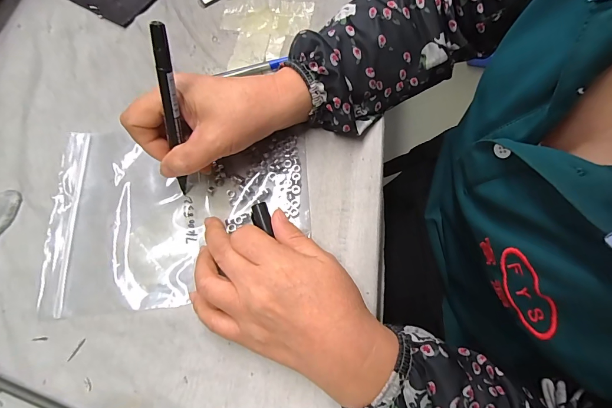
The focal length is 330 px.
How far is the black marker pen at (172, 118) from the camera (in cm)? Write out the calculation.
Edges: (157, 20), (185, 194)
Physical size parallel to the image plane ≈ 12.2 cm
Size in the image = sqrt((185 - 157)^2 + (194 - 20)^2) = 176 px
Distance from the camera = focal length * physical size / size in the image = 330 * 12.2 / 176 = 22.9 cm
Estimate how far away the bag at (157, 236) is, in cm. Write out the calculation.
Edges: (46, 229), (310, 228)
Physical size parallel to the image plane ≈ 21.3 cm
Size in the image = sqrt((310 - 46)^2 + (229 - 228)^2) = 264 px
Distance from the camera = focal length * physical size / size in the image = 330 * 21.3 / 264 = 26.6 cm
